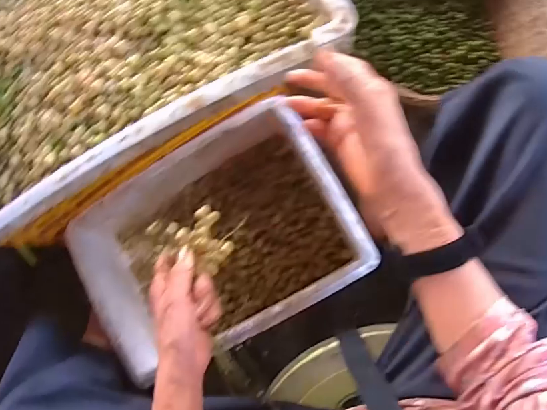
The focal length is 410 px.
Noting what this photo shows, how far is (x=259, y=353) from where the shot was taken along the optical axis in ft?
2.594

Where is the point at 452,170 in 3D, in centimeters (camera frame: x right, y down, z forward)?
(17.9, -3.6, 38.1)

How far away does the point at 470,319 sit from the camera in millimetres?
306

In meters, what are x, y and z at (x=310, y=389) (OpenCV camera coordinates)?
(0.046, 0.239, 0.492)

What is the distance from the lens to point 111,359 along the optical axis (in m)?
0.580

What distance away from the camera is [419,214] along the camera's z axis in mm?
314

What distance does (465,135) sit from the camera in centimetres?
36.4

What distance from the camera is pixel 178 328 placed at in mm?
367

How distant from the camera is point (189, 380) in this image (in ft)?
1.202

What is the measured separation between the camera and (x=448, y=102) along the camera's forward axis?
38.0 cm

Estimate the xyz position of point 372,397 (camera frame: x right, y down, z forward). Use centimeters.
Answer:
(9.6, 18.8, 36.0)

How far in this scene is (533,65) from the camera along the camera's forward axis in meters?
0.309
